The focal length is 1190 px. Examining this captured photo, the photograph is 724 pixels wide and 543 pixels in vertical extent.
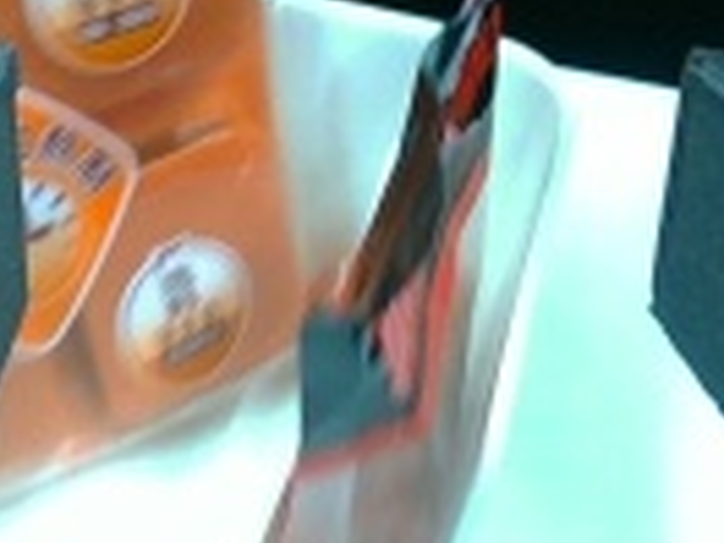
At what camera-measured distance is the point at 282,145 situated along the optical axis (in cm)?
28.1

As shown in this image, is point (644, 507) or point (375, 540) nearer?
point (375, 540)

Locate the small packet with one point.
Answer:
[403,326]

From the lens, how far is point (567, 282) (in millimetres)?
356

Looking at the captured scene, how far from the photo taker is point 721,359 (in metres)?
0.102

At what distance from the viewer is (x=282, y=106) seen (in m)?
0.292

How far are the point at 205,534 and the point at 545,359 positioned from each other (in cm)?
11.0

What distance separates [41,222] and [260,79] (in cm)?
6.2

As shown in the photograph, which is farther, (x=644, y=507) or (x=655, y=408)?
(x=655, y=408)

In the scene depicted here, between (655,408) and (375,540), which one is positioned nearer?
(375,540)

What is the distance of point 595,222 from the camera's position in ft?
1.232

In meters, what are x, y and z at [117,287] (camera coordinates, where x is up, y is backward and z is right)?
(-0.003, -0.257, -0.053)

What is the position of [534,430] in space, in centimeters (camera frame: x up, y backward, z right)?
(-4.1, -31.6, 4.4)

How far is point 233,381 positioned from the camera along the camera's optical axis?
288 mm

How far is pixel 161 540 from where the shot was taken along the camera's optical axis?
10.79 inches

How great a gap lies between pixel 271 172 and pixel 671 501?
0.129m

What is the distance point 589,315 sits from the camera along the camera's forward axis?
347mm

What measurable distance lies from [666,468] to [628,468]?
0.010 meters
